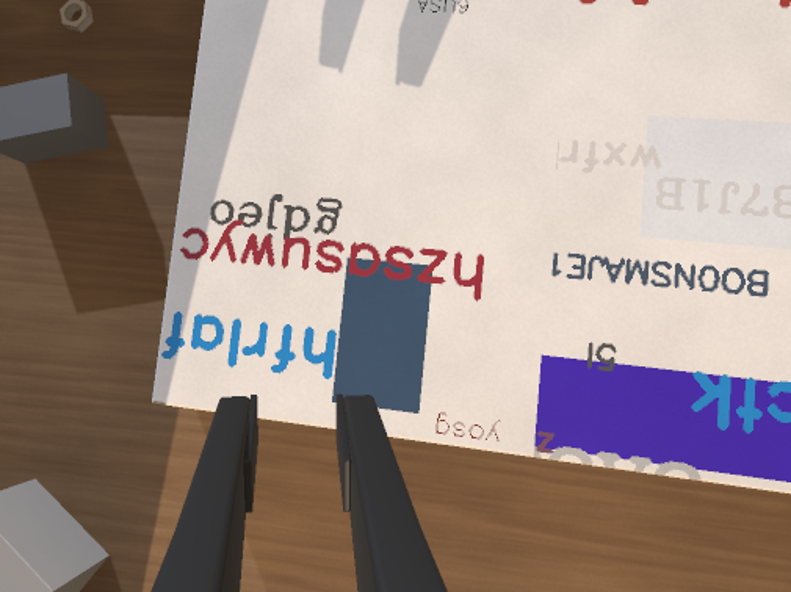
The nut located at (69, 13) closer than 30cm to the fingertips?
yes

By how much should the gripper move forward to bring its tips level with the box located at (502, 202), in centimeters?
6.9cm

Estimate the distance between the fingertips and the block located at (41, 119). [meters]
0.145m

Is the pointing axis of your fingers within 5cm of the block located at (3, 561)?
no

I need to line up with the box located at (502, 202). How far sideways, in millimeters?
right: 55mm

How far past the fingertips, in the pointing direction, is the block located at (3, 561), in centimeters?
5.2cm

